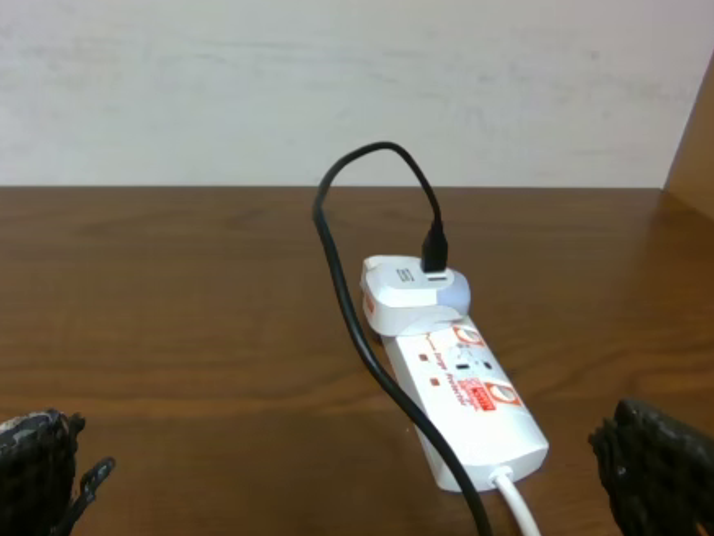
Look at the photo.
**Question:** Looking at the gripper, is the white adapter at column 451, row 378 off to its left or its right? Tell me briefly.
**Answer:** From what I can see, right.

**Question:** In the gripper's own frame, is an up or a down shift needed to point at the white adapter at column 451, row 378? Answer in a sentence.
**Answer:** It's down.

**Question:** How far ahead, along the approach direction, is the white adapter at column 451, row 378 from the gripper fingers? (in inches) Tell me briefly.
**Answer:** Approx. 7.7 inches.

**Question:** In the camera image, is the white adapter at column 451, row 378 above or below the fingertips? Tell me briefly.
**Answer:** In the camera image, the white adapter at column 451, row 378 is above the fingertips.

